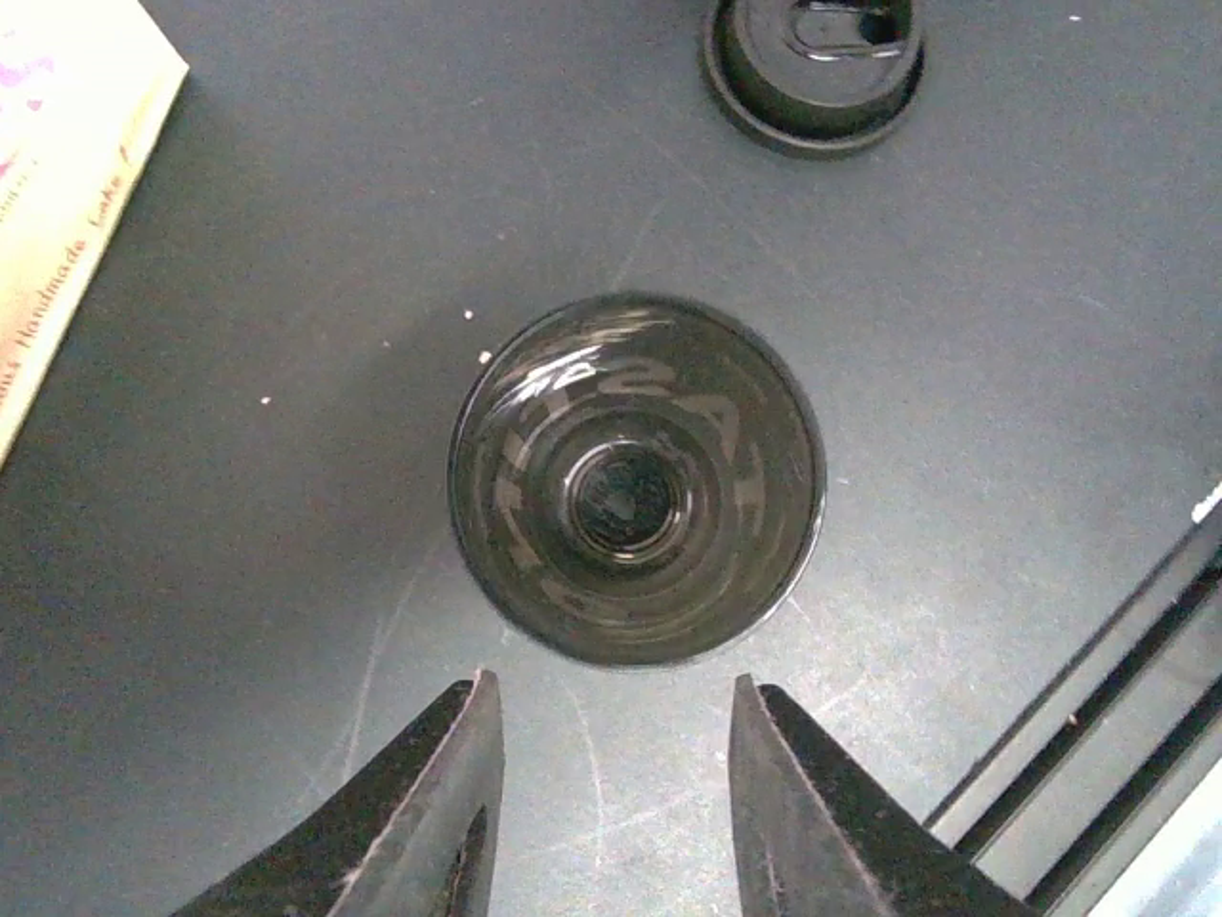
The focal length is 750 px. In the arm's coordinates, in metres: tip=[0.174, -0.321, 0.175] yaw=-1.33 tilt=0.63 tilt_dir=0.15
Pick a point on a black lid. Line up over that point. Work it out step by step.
Black lid: pixel (816, 77)
Spot straight below the gripper: (600, 673)
Offset right in the image ≈ 0.080 m
Offset up in the image ≈ 0.204 m
Image right, in the arm's axes = (cos(yaw), sin(yaw)) = (cos(-1.33), sin(-1.33)) = (0.238, -0.971)
Image up, in the arm's axes = (-sin(yaw), cos(yaw)) = (0.971, 0.238)
Move = offset right · image right + offset up · image up = 0.080 · (0.238, -0.971) + 0.204 · (0.971, 0.238) = (0.217, -0.029) m
Target = tip + move = (0.174, -0.321) + (0.217, -0.029) = (0.391, -0.350) m
Distance to move = √(0.217² + (-0.029)²) = 0.219 m
Lined up before the move (within 0.02 m)? 0.219 ≥ 0.02, so no
